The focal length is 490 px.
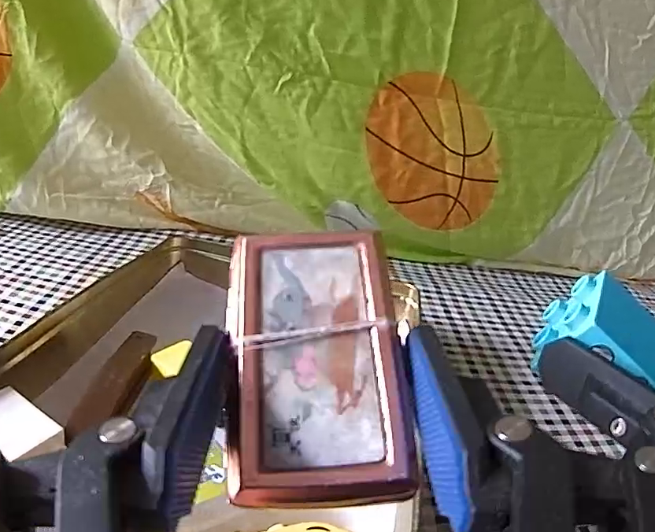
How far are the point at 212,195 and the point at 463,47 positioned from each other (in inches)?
11.74

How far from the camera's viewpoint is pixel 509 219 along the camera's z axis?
50.7 centimetres

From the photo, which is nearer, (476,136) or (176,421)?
(176,421)

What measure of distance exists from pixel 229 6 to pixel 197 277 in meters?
0.25

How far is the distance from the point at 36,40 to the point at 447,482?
0.50m

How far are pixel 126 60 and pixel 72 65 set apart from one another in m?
0.06

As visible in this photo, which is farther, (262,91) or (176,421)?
(262,91)

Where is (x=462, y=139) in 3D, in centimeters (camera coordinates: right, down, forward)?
(13.9, -12.7, 46.6)

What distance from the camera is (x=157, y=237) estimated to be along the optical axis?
486 millimetres

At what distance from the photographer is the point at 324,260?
0.421 ft

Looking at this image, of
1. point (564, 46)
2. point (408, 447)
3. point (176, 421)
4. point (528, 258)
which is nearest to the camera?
point (176, 421)

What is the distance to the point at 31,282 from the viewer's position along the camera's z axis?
0.35 metres

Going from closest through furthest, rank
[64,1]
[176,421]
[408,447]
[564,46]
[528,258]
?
[176,421] < [408,447] < [64,1] < [564,46] < [528,258]

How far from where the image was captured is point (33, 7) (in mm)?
362

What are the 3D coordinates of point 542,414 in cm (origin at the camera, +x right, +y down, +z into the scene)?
(14.9, 10.6, 30.2)

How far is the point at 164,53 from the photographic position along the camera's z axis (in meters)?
0.41

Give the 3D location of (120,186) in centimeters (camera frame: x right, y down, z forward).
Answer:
(-21.5, -8.0, 46.2)

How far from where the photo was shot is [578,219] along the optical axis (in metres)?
0.52

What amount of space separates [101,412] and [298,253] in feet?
0.47

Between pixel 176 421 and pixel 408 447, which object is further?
pixel 408 447

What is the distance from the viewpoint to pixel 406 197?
48.1 centimetres

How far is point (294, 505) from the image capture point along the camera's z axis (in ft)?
0.32

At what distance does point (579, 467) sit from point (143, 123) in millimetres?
468
